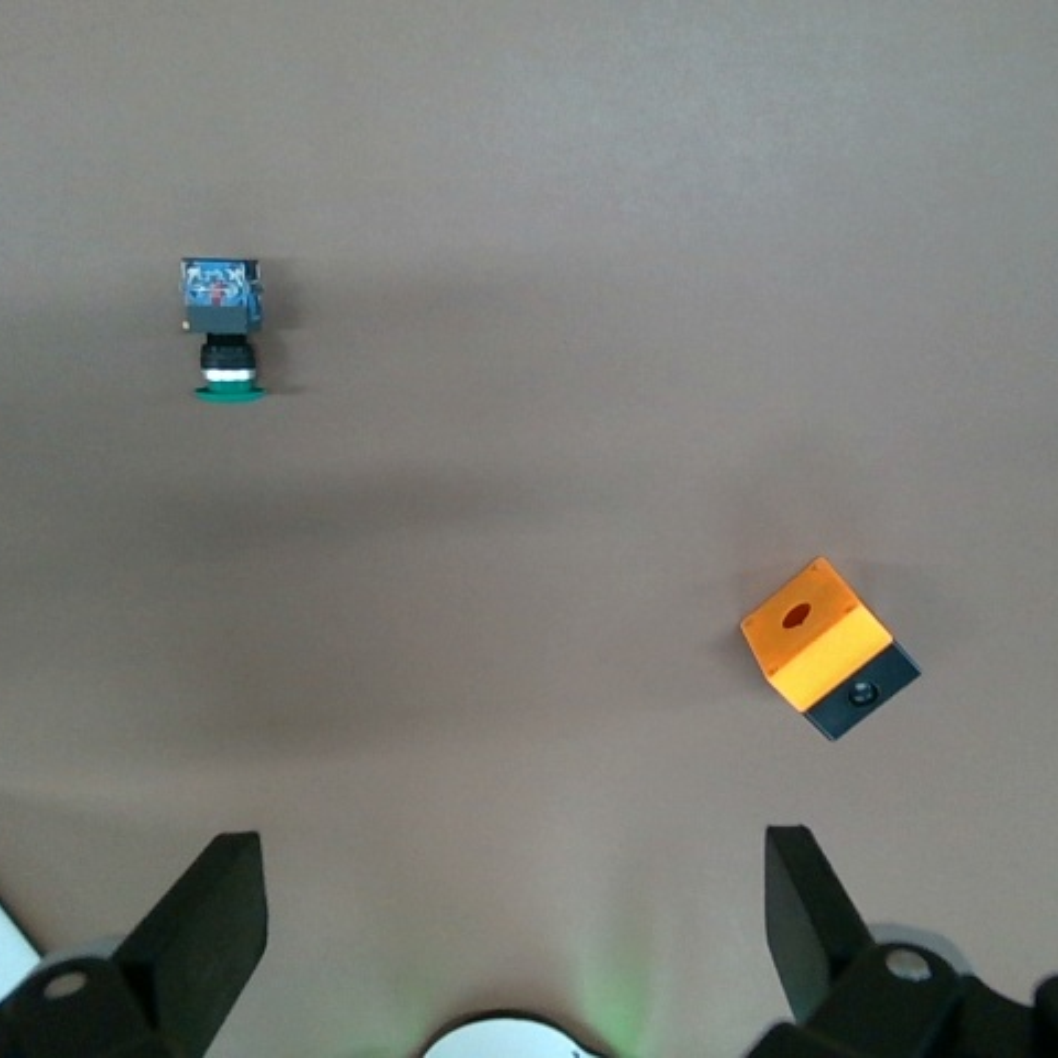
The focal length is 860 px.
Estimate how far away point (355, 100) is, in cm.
45.5
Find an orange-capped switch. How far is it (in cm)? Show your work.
Pixel: (818, 644)
Edge pixels: (777, 595), (873, 709)
Apparent size = √((873 - 777)² + (709 - 595)²) = 149 px
True size ≈ 9.2 cm
Distance from the camera = focal length · true size / apparent size = 860 · 9.2 / 149 = 53.1 cm
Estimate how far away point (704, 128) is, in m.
0.468
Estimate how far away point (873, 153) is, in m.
0.476
